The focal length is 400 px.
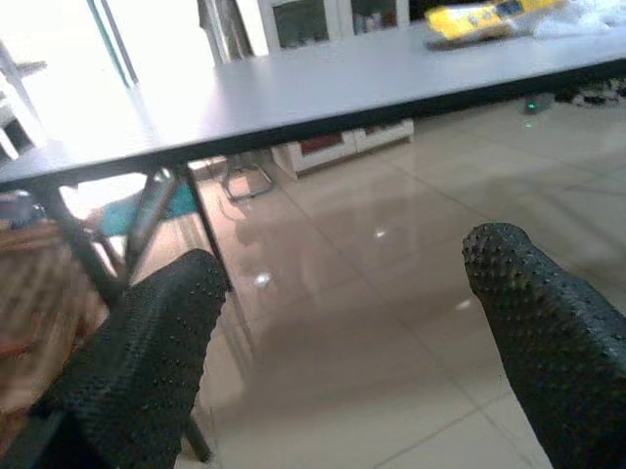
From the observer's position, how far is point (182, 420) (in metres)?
0.07

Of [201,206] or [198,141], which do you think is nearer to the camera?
[198,141]

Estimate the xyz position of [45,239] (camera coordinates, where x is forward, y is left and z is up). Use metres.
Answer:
(0.889, 0.607, -0.014)

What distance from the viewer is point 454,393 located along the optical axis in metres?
0.86

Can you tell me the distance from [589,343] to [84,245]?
0.61 metres

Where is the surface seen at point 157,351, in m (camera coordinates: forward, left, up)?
(0.067, 0.027, -0.020)

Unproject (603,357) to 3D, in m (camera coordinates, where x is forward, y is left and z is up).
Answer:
(0.059, -0.043, -0.019)

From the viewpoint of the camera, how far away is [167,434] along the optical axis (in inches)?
2.71

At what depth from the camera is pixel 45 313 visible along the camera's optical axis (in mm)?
655

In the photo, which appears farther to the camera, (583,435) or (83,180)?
(83,180)

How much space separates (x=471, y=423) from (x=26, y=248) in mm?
1005

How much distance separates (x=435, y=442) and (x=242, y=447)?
0.41m

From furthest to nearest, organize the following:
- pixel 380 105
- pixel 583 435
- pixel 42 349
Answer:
pixel 42 349, pixel 380 105, pixel 583 435

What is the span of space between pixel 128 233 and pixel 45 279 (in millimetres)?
198

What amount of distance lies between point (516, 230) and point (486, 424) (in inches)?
33.62

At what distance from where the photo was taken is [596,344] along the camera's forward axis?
0.06 metres

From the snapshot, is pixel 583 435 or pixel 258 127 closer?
pixel 583 435

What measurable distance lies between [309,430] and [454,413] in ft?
1.01

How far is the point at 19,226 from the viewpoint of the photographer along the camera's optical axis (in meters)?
1.03

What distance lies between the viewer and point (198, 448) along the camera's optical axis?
815mm

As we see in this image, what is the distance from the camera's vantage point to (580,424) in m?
0.06

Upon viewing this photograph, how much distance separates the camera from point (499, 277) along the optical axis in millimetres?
87

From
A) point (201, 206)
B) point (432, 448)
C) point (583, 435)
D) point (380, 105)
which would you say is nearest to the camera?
point (583, 435)
